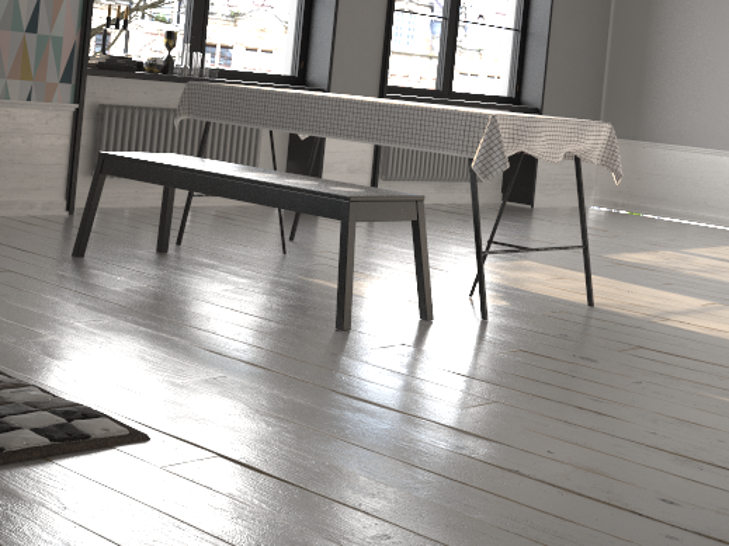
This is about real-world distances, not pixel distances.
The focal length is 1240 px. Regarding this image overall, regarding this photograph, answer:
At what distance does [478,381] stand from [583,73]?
673 centimetres

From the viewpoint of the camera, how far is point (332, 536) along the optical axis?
244 cm

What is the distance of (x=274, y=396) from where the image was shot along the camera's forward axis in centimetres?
342

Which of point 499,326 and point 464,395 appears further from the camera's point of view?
point 499,326

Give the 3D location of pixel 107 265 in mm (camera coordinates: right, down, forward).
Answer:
(-1052, -40, 5327)

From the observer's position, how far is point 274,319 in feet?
14.7

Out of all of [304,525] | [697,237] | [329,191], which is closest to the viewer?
[304,525]

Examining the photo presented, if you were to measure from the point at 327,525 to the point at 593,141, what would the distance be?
298 centimetres

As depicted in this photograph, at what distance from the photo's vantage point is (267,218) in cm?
751

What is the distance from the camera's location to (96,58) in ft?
22.9

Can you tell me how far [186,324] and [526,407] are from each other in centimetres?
131

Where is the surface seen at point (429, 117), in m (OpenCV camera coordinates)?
(0.25, -0.61, 4.85)

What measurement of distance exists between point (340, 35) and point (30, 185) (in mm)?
2334

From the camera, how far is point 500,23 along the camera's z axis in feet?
187

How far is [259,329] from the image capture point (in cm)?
428

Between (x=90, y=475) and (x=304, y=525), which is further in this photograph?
(x=90, y=475)

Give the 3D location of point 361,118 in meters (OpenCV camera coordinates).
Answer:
(-0.01, -0.63, 5.11)

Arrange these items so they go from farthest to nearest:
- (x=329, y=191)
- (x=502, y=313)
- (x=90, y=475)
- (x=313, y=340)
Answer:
(x=502, y=313)
(x=329, y=191)
(x=313, y=340)
(x=90, y=475)

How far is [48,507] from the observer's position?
2500 millimetres

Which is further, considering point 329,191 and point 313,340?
point 329,191

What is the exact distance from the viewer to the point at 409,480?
110 inches

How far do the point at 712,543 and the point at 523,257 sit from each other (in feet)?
13.8

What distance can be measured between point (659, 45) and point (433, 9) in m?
44.7
